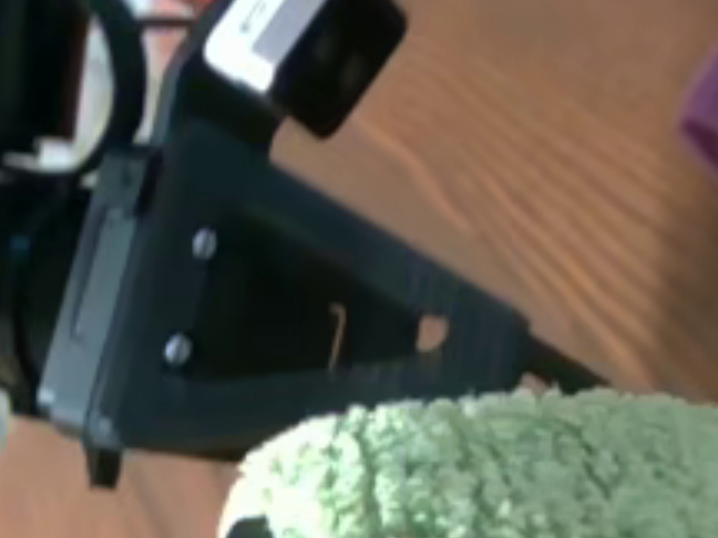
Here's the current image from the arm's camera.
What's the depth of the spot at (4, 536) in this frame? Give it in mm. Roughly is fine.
Close to 753 millimeters.

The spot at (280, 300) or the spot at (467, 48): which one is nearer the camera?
The spot at (280, 300) sits closer.

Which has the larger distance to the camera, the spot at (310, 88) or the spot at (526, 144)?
The spot at (526, 144), I'd say.

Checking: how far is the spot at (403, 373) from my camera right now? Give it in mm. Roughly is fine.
Approximately 199 millimeters.

